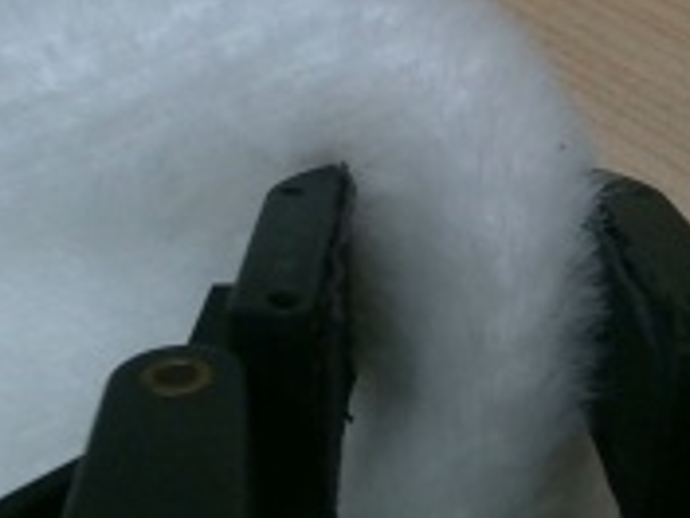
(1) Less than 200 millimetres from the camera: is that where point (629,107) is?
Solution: yes
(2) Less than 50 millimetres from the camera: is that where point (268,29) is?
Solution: no
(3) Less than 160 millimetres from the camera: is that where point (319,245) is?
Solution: yes
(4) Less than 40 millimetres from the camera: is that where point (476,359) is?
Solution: no
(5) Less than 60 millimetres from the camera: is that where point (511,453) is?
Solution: no
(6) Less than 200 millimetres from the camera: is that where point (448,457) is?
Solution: yes
